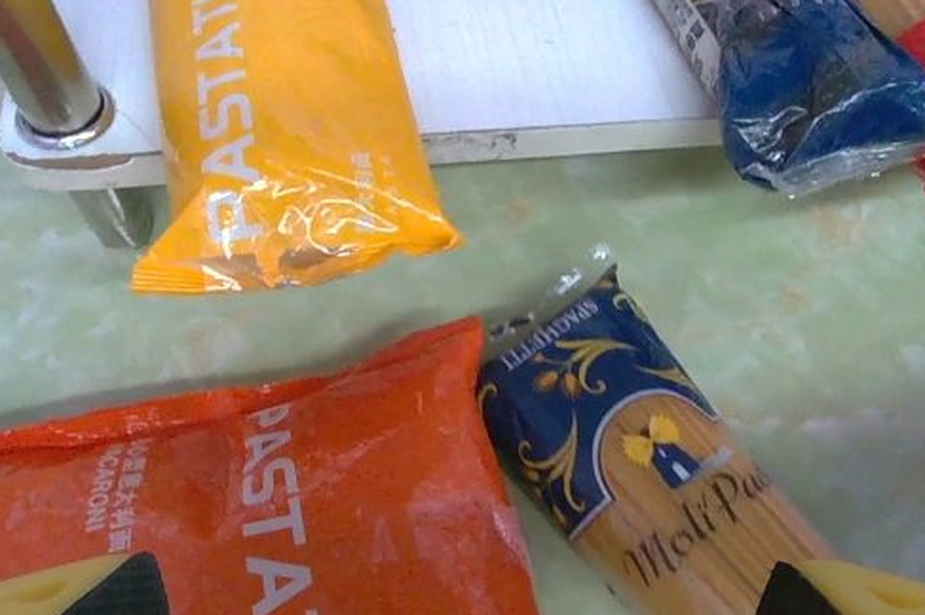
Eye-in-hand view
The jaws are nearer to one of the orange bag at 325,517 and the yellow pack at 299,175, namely the orange bag.
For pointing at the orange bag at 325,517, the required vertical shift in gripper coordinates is down.
